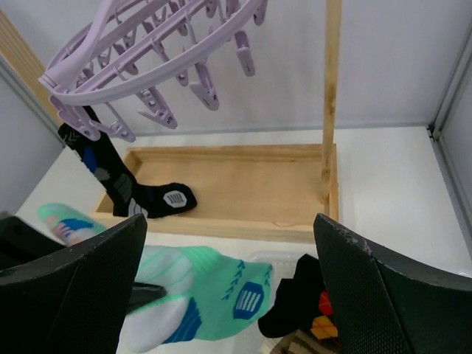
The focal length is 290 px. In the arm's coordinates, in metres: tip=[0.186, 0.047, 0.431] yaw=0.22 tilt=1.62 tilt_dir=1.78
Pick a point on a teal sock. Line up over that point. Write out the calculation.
Teal sock: at (68, 224)
Where the gripper would land: below the image
Error right in the image ≈ -0.146 m
Error up in the image ≈ 0.046 m
Image right, in the arm's axes = (cos(yaw), sin(yaw)) = (cos(0.22), sin(0.22)) = (0.976, 0.218)
Image up, in the arm's axes = (-sin(yaw), cos(yaw)) = (-0.218, 0.976)
Move = error right · image right + error up · image up = -0.146 · (0.976, 0.218) + 0.046 · (-0.218, 0.976) = (-0.153, 0.013) m
Goal = tip + move = (0.186, 0.047) + (-0.153, 0.013) = (0.033, 0.060) m
Distance to move = √((-0.153)² + 0.013²) = 0.154 m
Already lined up (within 0.02 m)? 0.154 ≥ 0.02, so no
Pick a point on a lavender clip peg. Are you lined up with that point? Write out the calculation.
Lavender clip peg: at (241, 51)
Where the gripper would land: below the image
Error right in the image ≈ 0.004 m
Error up in the image ≈ 0.274 m
Image right, in the arm's axes = (cos(yaw), sin(yaw)) = (cos(0.22), sin(0.22)) = (0.976, 0.218)
Image up, in the arm's axes = (-sin(yaw), cos(yaw)) = (-0.218, 0.976)
Move = error right · image right + error up · image up = 0.004 · (0.976, 0.218) + 0.274 · (-0.218, 0.976) = (-0.056, 0.268) m
Goal = tip + move = (0.186, 0.047) + (-0.056, 0.268) = (0.130, 0.315) m
Distance to move = √((-0.056)² + 0.268²) = 0.274 m
Lined up (within 0.02 m)? 0.274 ≥ 0.02, so no
